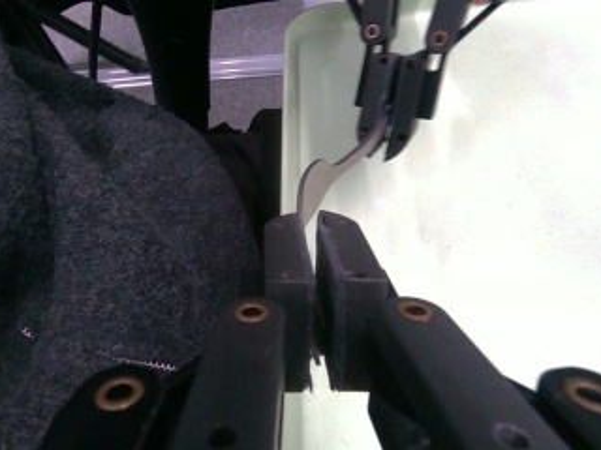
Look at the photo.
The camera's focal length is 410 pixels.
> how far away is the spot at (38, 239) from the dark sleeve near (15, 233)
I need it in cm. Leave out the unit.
1.0
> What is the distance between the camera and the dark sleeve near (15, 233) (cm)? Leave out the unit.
16.4
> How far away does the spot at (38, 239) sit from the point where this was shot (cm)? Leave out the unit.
17.2
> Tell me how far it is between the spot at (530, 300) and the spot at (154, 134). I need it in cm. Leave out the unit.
23.5
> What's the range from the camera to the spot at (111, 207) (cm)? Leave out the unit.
18.9
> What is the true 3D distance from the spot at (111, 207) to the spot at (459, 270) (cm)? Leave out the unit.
16.7
